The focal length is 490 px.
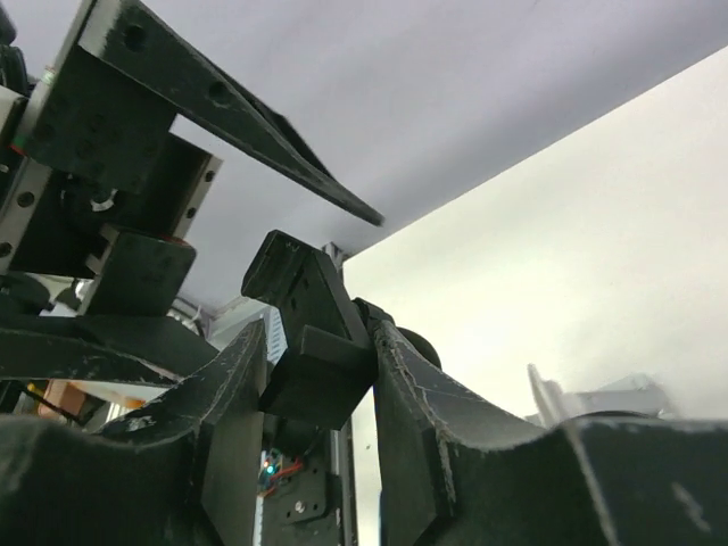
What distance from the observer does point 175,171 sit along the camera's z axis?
223 millimetres

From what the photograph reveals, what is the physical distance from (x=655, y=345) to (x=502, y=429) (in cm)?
42.6

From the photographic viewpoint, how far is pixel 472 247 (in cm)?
61.0

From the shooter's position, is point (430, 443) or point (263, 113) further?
point (263, 113)

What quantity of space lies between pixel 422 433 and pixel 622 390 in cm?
37.4

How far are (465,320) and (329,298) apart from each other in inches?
16.85

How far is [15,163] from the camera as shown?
157 millimetres

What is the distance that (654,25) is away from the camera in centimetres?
57.9

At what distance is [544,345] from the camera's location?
0.489 meters

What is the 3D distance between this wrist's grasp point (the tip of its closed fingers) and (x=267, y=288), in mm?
39

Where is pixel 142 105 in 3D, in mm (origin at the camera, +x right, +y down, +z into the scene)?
(-81, -61, 173)

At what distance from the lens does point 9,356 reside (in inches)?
6.31

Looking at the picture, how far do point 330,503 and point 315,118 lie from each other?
0.462 meters

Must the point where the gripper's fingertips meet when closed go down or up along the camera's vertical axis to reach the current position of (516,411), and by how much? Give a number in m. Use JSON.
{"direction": "down", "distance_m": 0.112}

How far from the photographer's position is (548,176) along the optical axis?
1.953ft

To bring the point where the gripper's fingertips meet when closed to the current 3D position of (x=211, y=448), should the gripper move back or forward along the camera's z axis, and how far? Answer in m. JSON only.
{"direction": "back", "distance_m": 0.079}

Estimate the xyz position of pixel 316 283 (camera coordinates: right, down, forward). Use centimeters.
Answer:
(-1.6, 0.4, 16.1)

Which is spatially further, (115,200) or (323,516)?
(323,516)

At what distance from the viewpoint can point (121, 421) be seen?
0.237 feet

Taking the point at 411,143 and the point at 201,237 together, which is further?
the point at 201,237

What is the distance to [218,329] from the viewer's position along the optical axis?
2.824 ft

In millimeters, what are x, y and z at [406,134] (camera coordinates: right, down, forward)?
(55, -184, 660)

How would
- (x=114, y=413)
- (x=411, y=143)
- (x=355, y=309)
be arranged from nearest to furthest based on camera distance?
(x=355, y=309), (x=411, y=143), (x=114, y=413)

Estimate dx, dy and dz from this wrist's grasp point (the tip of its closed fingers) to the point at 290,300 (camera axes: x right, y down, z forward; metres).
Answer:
(-0.013, -0.007, 0.025)

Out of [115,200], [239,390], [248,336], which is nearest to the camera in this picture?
[239,390]

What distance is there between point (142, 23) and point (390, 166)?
0.562 meters

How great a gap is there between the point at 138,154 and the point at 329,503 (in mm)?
460
